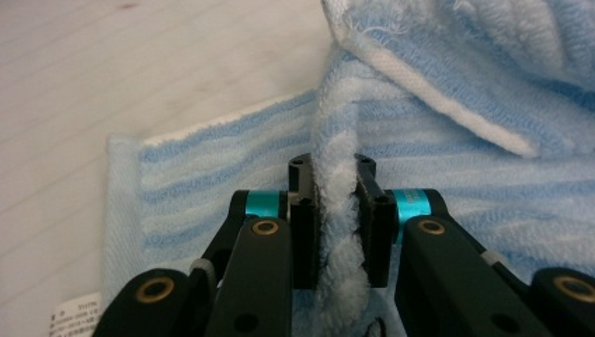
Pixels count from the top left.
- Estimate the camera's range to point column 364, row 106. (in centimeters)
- 12.3 cm
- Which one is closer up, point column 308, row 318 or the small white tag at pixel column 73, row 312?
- point column 308, row 318
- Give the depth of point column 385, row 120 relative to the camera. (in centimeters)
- 12.1 cm
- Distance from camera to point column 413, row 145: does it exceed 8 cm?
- yep
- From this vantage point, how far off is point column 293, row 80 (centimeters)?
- 14.2 cm
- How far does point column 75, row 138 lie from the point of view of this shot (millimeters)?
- 143 mm
